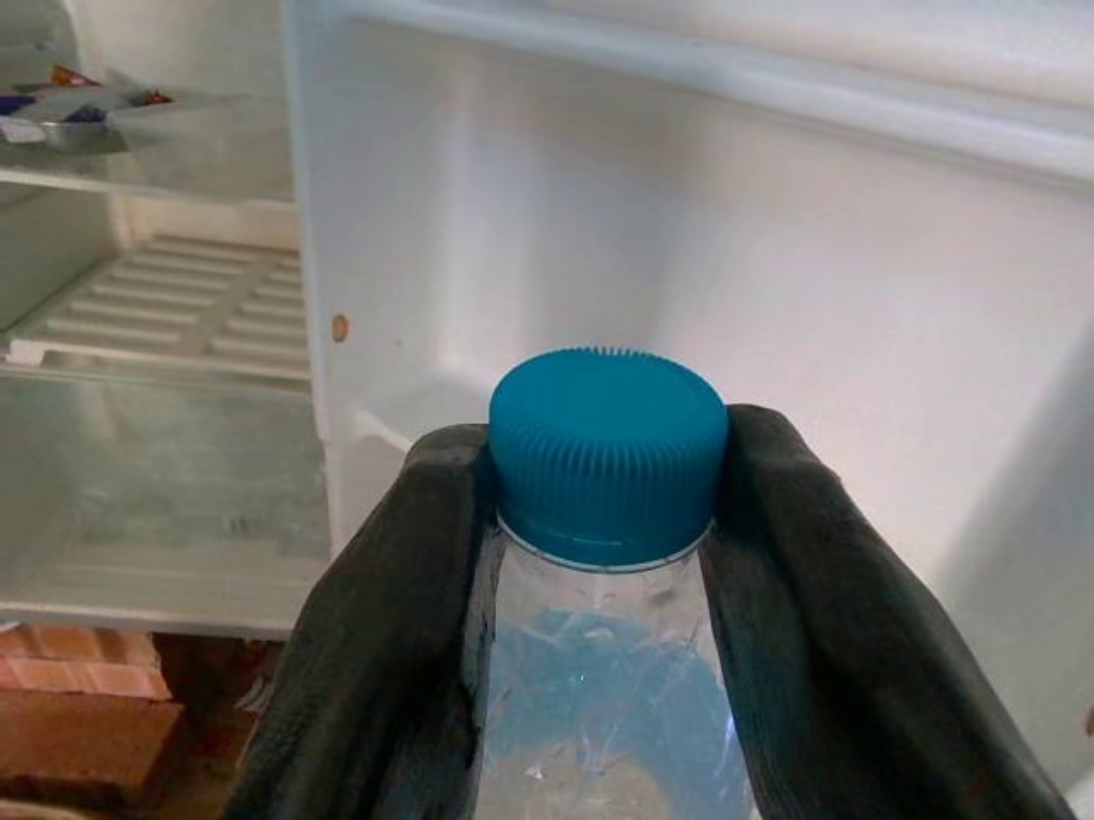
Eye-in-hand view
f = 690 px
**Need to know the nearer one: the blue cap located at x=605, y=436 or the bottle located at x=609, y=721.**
The blue cap, by the look of it.

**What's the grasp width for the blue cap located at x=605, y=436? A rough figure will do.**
About 3 cm across.

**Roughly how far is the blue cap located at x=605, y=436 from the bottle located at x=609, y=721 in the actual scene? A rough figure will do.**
Best guess: 5 cm.

